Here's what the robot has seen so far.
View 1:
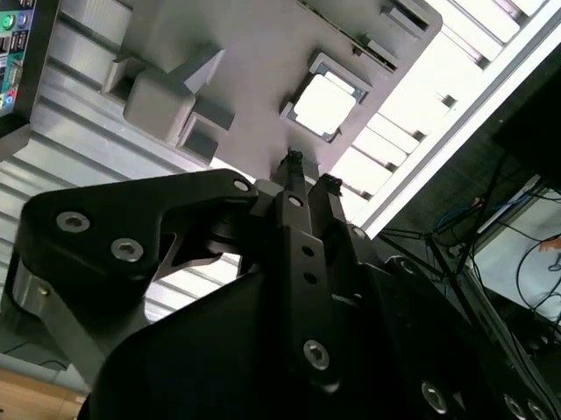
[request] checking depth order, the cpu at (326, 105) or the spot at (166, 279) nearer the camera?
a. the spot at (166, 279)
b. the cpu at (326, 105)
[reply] b.
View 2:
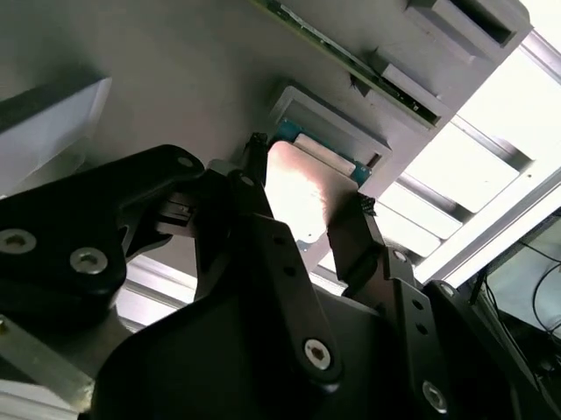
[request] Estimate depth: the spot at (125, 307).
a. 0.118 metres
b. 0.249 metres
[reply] b.
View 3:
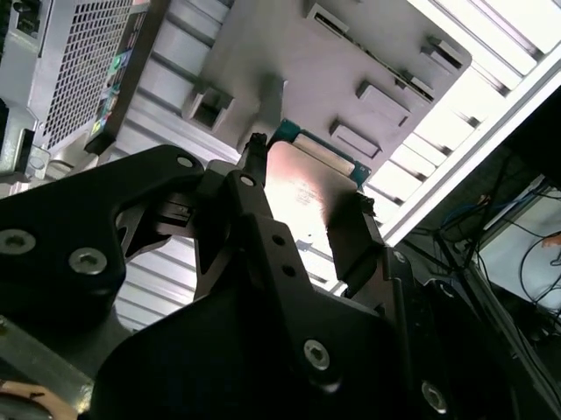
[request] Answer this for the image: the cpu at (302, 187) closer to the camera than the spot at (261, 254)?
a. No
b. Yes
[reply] a.
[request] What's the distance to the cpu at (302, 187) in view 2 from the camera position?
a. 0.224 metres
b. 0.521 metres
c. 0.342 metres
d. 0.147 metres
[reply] d.
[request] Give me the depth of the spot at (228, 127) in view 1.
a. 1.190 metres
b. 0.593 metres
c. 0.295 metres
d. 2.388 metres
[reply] c.
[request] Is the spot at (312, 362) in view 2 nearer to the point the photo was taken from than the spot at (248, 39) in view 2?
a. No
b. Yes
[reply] b.
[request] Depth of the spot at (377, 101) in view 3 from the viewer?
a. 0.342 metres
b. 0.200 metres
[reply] a.
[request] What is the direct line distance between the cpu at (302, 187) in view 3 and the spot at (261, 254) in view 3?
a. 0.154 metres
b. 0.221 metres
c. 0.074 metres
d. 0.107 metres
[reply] c.
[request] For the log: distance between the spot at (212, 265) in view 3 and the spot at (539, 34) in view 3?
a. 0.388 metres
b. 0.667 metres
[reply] a.
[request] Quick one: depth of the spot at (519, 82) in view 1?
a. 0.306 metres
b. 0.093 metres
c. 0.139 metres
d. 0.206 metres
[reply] a.
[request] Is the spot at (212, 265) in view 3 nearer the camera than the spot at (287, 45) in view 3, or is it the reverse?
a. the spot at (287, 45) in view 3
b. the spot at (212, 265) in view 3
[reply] b.
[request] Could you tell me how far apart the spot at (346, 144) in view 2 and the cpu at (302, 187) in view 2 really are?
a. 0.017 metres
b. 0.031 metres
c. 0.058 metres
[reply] b.
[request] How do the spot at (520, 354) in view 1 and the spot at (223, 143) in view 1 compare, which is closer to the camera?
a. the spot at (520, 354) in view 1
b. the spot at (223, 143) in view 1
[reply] b.
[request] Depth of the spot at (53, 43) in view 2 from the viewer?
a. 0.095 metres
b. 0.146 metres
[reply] b.
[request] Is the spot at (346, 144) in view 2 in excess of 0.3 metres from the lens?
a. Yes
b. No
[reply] b.
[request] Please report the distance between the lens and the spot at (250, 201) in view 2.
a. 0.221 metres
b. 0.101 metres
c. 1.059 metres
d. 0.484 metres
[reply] b.
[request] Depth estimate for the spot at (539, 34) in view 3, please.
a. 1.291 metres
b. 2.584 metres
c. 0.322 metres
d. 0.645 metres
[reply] c.
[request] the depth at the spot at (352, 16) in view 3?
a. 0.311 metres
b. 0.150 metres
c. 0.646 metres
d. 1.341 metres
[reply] a.
